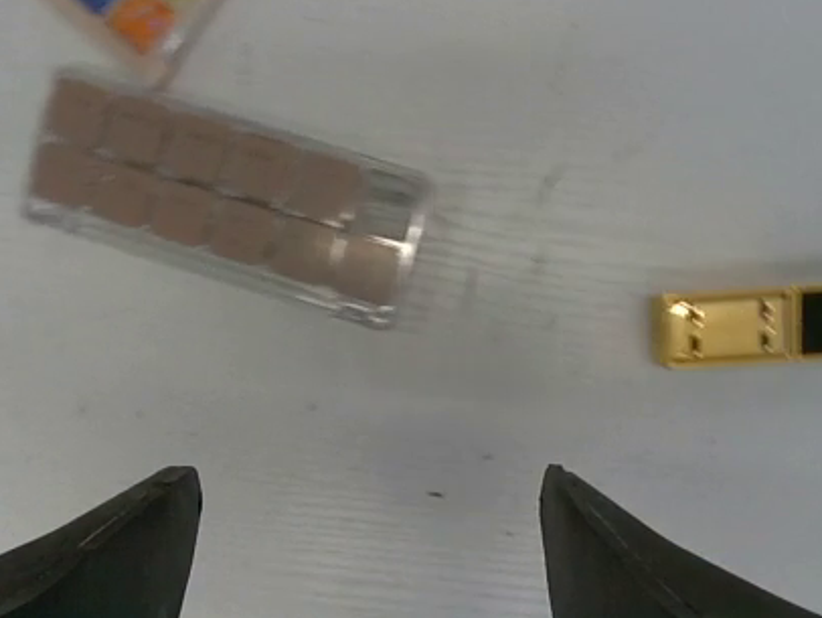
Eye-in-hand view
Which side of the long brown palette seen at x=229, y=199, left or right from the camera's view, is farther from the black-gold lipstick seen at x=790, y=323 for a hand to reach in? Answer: left
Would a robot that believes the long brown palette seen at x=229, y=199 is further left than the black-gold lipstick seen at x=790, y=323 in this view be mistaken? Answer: no
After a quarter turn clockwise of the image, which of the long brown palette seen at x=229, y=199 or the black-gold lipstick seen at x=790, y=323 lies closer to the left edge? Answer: the black-gold lipstick
